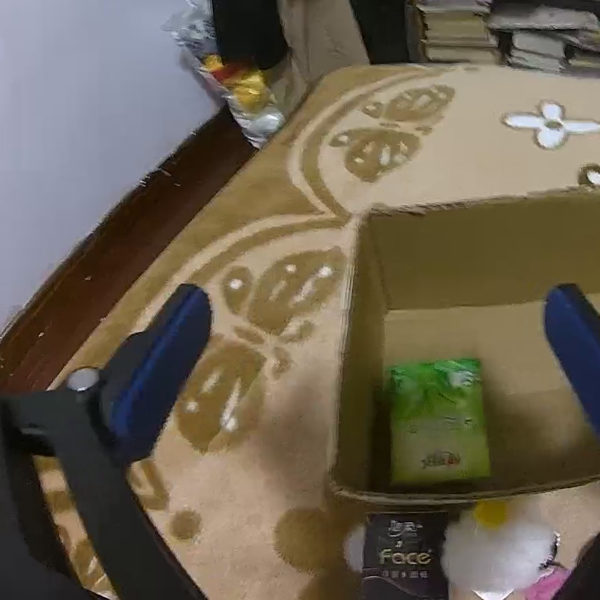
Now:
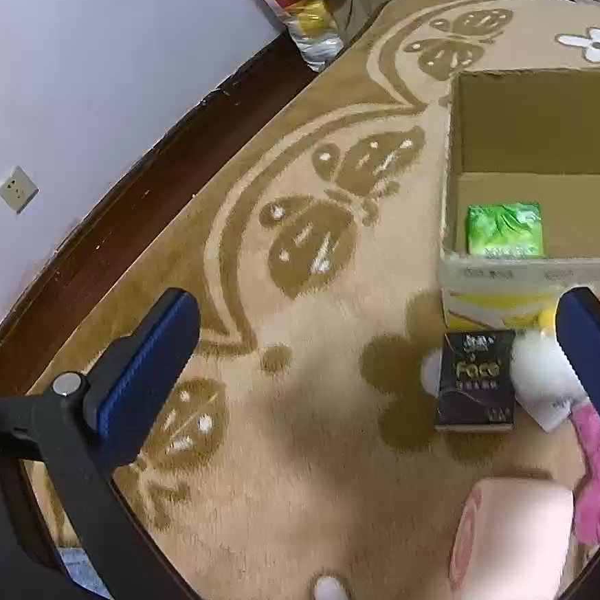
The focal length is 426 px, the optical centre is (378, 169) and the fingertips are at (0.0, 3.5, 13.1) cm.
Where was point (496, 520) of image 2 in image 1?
out of view
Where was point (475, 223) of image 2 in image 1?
[398, 390]
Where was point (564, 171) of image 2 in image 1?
[512, 302]
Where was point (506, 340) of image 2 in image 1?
[438, 525]
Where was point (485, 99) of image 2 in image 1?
[405, 239]
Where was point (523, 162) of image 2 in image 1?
[460, 298]
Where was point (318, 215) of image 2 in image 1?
[227, 358]
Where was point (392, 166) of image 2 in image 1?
[308, 299]
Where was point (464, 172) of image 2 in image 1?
[389, 312]
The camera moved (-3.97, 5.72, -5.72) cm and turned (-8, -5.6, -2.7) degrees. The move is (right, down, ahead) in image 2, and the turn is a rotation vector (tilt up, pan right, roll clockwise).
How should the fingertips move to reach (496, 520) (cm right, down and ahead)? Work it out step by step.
Same point in image 1: out of view, so can't triangulate
Depth by eye: about 14.9 cm
Right of the camera: about 5.8 cm
Down from the camera: about 17.3 cm
From the fingertips = (right, down, depth) - fingertips = (5.8, 17.3, 14.9) - (0.0, 3.5, 13.1) = (5.8, 13.8, 1.8) cm
Is that point where the fingertips would close? no
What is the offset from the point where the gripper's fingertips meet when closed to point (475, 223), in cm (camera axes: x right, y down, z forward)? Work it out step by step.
Same point in image 1: (398, 390)
Lens distortion: too large to triangulate
Depth by eye: about 28.8 cm
Right of the camera: about 6.7 cm
Down from the camera: about 3.8 cm
From the fingertips = (right, down, depth) - fingertips = (6.7, 3.8, 28.8) - (0.0, 3.5, 13.1) = (6.7, 0.3, 15.7) cm
Is that point where the fingertips would close? no
